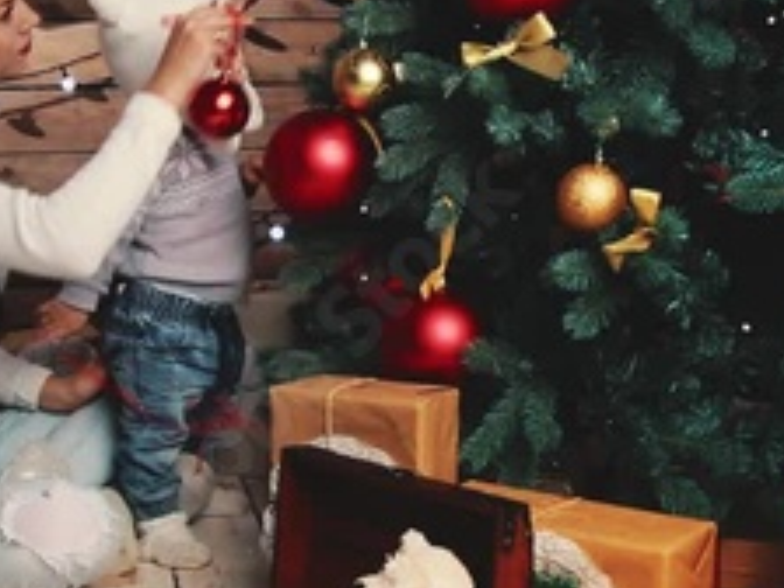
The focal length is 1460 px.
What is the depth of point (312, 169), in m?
1.99
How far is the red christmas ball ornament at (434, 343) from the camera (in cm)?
192.7
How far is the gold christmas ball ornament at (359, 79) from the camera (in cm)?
197.9
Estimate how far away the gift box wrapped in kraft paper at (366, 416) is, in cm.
180.2
